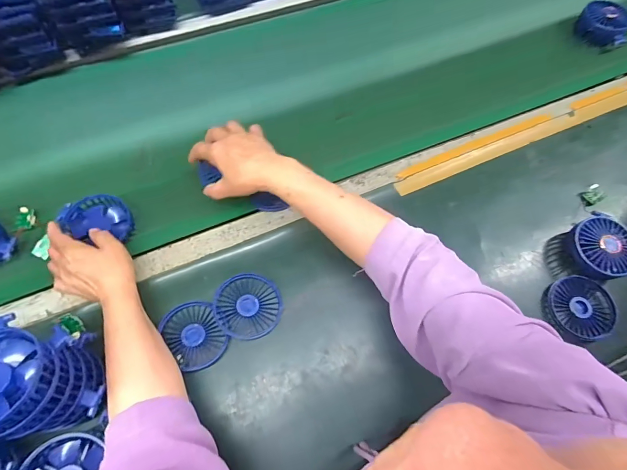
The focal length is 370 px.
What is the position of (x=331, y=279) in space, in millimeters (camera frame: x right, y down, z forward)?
(26, 62, 514)

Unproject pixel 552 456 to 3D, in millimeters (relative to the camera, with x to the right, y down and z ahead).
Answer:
(148, 137, 226)

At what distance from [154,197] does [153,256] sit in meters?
0.123

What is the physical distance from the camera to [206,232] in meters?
0.541

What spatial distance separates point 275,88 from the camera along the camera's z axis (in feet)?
2.345

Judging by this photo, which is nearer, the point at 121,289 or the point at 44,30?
the point at 121,289

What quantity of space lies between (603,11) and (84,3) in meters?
0.947

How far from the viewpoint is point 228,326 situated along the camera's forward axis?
1.585 ft

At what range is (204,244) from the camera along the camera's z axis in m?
0.534

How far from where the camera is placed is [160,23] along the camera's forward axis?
688 millimetres

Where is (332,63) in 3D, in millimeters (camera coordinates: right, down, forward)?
(36, -326, 697)

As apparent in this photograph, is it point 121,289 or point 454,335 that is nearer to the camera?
point 454,335

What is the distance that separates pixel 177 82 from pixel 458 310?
662 mm

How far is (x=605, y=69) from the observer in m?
0.735

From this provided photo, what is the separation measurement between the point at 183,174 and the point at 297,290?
0.277 m

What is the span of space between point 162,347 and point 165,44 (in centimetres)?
56.5

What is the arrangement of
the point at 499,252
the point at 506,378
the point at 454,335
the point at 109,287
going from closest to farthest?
the point at 506,378, the point at 454,335, the point at 109,287, the point at 499,252

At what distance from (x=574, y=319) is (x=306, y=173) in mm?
417

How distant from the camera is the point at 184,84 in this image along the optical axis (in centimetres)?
72.2

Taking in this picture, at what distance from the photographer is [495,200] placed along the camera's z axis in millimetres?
583

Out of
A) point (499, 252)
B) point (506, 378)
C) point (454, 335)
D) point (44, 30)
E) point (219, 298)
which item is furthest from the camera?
point (44, 30)

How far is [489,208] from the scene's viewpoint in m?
0.578

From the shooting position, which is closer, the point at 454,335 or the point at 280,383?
the point at 454,335
